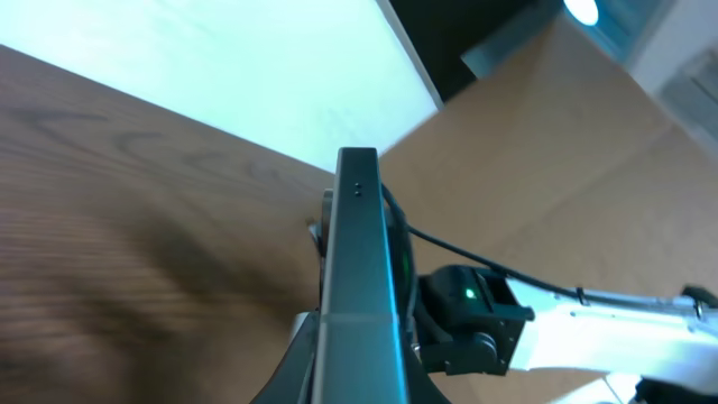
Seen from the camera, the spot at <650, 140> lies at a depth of 82.9 cm.
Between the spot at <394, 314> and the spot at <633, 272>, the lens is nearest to the spot at <394, 314>.
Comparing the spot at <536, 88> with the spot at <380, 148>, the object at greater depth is the spot at <380, 148>.
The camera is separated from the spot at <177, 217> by 44.8 cm.
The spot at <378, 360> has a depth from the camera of 6.6 cm.
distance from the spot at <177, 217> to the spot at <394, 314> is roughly 44.1 cm
